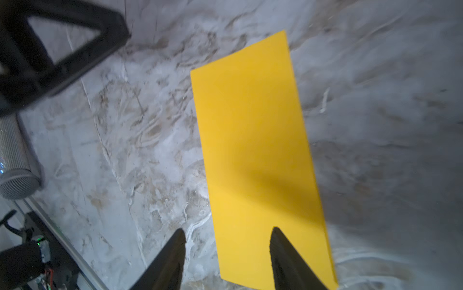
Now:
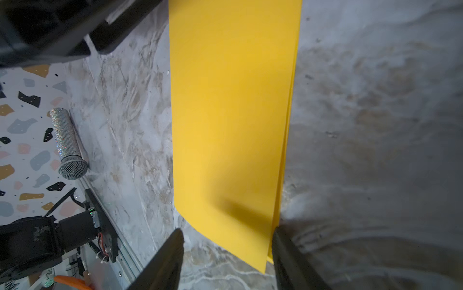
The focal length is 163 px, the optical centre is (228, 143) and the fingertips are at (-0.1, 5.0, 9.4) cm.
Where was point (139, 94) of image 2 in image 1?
[161, 127]
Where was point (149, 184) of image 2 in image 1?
[156, 214]
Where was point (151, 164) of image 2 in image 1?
[163, 194]
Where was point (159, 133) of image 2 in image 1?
[181, 166]
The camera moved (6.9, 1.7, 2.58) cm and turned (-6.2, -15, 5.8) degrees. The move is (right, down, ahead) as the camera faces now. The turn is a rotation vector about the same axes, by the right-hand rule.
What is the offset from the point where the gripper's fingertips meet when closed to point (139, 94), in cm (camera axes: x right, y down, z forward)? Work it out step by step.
Match in image 1: (161, 127)
Lens distortion: small
Corrected for the turn = (161, 127) rotated by (6.2, 15, -5.8) degrees = (204, 115)
Shift in x = 204 - 139 = 65 px
Pixels from centre = 204 - 228 = -24 px
Depth = (focal length · move right - pixels from centre · move ahead) / shift = (163 · 6.9 - (-24) · 2.58) / 65 = (1124.7 - (-61.92)) / 65 = 1186.62 / 65 = 18.3 cm
Right of the camera ≈ -10.0 cm
Down from the camera ≈ -5.1 cm
Offset = (right, down, depth) - fingertips = (-10.0, -5.1, 18.3) - (-0.1, 5.0, 9.4) = (-9.9, -10.1, 8.9) cm
Would the fingertips close on that exact spot? no
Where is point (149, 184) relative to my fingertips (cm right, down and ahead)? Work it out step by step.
Match in image 1: (156, 214)
Lens distortion: small
Corrected for the turn = (156, 214) rotated by (6.2, 15, -5.8) degrees = (210, 194)
Shift in x = 210 - 149 = 61 px
Pixels from centre = 210 - 228 = -18 px
Depth = (focal length · move right - pixels from centre · move ahead) / shift = (163 · 6.9 - (-18) · 2.58) / 61 = (1124.7 - (-46.44)) / 61 = 1171.14 / 61 = 19.2 cm
Right of the camera ≈ -9.3 cm
Down from the camera ≈ 4.6 cm
Offset = (right, down, depth) - fingertips = (-9.3, 4.6, 19.2) - (-0.1, 5.0, 9.4) = (-9.2, -0.4, 9.8) cm
Would the fingertips close on that exact spot? no
